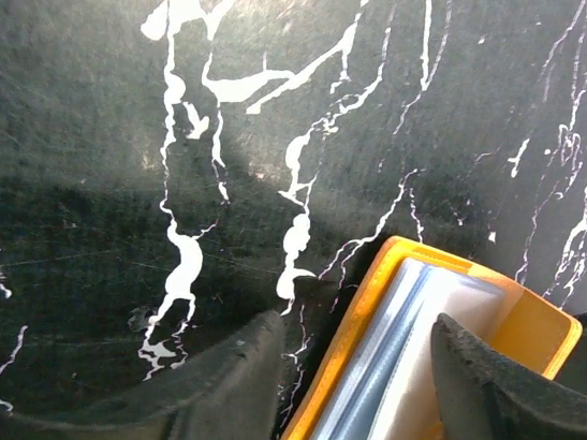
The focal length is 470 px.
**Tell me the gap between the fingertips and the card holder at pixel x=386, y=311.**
1.7 cm

